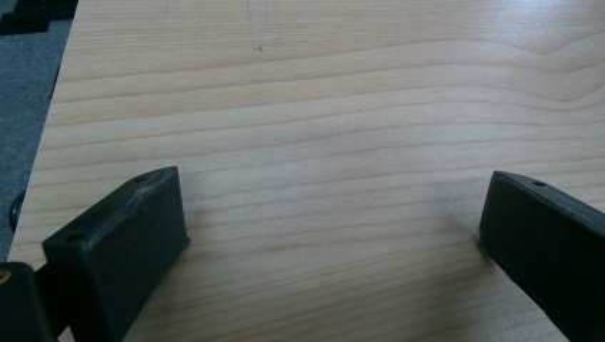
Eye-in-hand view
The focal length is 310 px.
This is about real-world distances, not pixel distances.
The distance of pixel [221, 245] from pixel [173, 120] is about 52 mm.
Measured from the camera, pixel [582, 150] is 114 mm away.
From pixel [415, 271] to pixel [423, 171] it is 35 mm.
